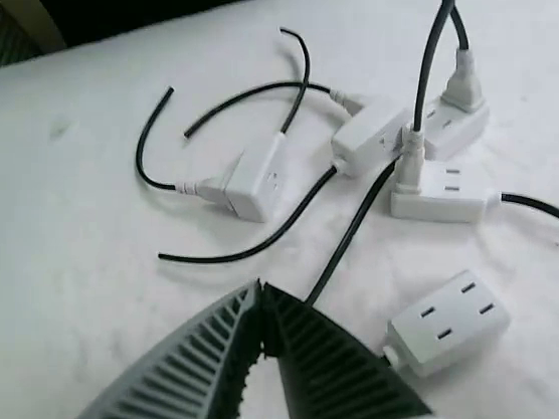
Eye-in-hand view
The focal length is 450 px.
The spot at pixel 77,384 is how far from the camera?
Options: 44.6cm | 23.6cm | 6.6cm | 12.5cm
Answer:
23.6cm
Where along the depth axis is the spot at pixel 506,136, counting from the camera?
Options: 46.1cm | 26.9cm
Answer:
26.9cm
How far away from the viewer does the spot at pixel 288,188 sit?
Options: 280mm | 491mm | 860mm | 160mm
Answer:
280mm
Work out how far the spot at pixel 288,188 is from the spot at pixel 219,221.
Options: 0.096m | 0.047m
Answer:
0.047m
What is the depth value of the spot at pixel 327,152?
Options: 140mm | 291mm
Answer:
291mm
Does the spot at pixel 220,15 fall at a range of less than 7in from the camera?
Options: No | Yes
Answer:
No
